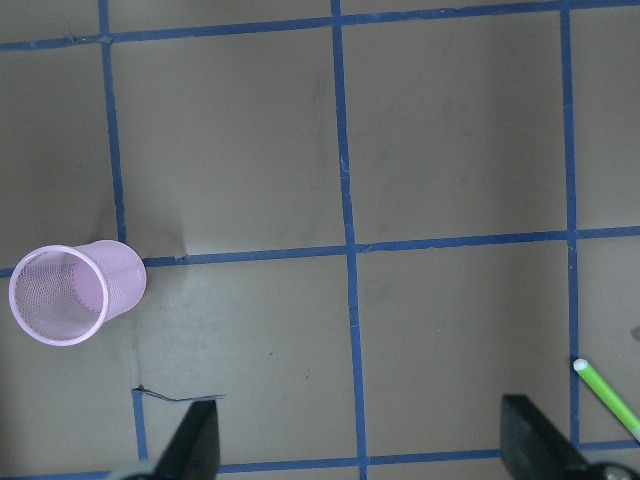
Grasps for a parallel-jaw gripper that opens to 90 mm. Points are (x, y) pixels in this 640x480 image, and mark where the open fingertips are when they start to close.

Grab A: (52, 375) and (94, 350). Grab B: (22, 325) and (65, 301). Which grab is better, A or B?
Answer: B

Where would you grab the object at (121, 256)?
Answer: [[91, 294], [135, 331]]

